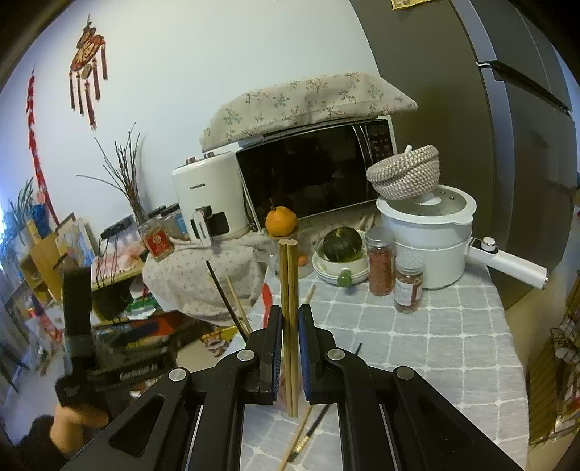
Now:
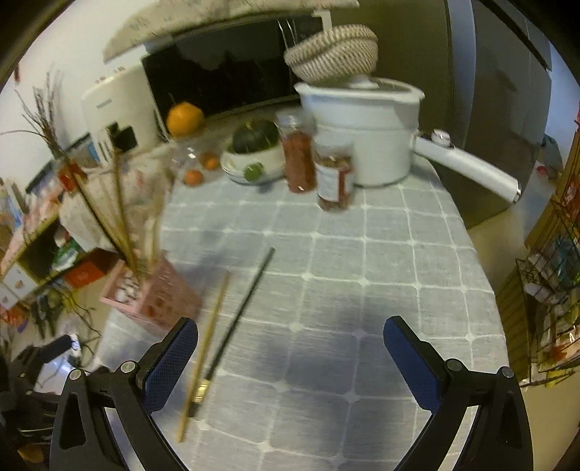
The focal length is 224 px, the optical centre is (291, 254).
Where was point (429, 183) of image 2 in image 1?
[479, 279]
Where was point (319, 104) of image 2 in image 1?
[397, 226]
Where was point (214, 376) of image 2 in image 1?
[312, 434]
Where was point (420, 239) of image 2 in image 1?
[469, 332]
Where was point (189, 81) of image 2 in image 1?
[281, 182]
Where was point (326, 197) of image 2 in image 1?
[401, 303]
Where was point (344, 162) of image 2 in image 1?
[417, 277]
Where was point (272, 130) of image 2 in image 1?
[357, 240]
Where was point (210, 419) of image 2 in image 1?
[305, 463]
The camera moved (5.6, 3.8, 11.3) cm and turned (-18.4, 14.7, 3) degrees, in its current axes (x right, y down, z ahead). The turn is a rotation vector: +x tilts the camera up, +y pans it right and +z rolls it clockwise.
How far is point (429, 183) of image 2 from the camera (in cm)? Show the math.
In image 1: (479, 279)
Lens distortion: too large to triangulate
Depth by eye: about 36.9 cm
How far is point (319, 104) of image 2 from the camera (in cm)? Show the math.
In image 1: (397, 226)
Lens distortion: too large to triangulate
Depth by eye: about 28.5 cm
